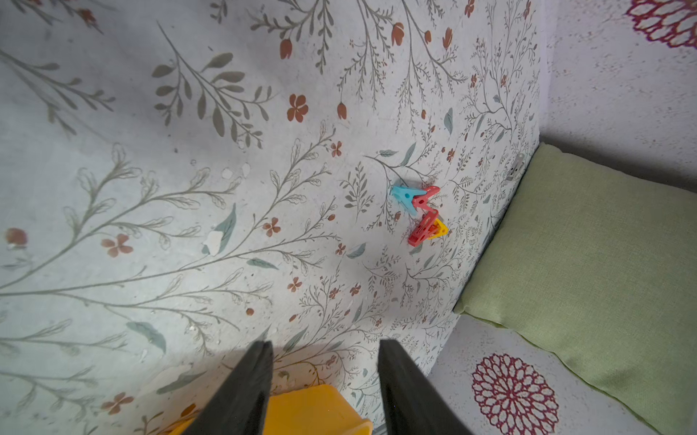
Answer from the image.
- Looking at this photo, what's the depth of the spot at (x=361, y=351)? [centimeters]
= 35.2
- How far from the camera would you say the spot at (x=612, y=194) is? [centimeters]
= 47.2
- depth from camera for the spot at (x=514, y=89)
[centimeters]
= 37.0
